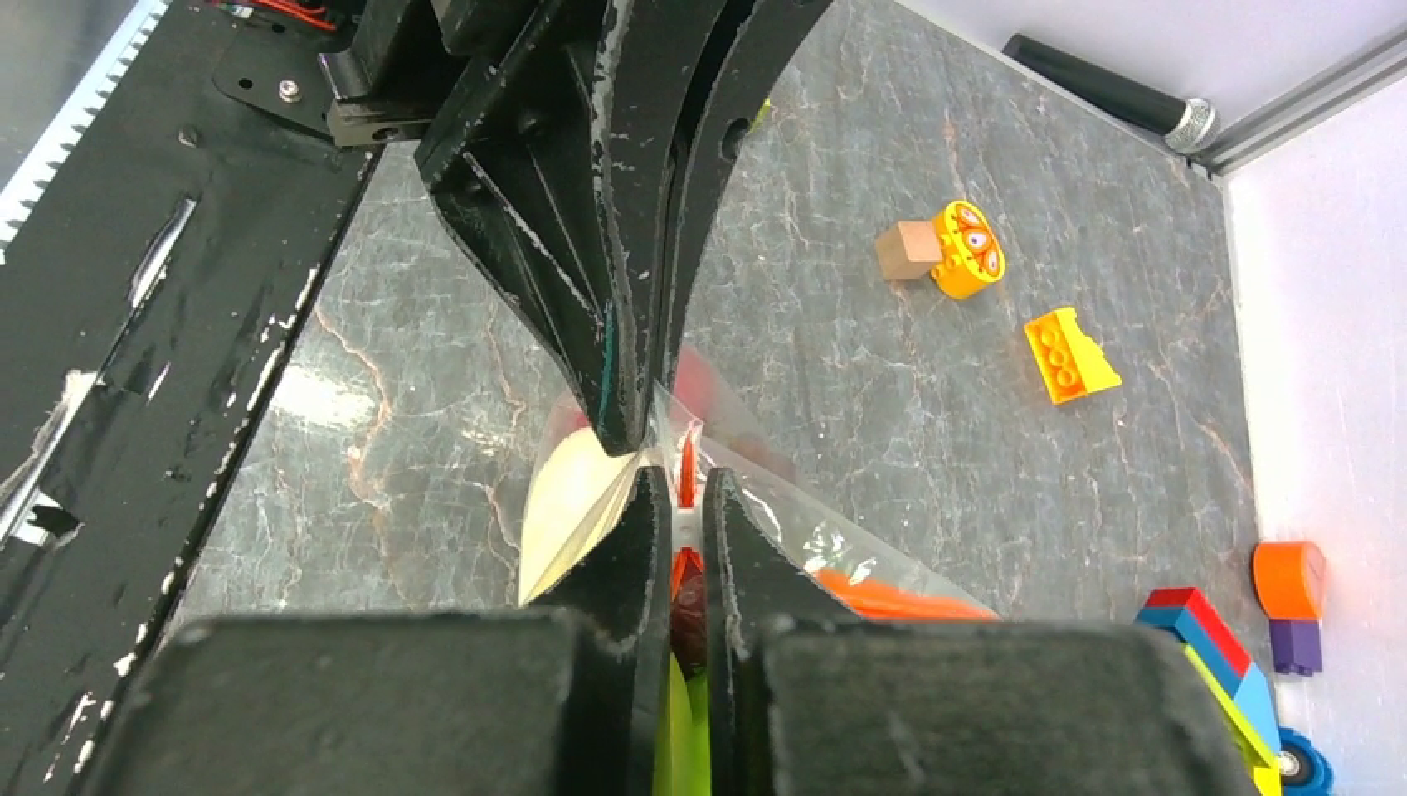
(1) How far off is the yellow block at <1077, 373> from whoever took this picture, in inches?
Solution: 20 in.
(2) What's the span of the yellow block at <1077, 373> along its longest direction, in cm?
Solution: 6 cm.
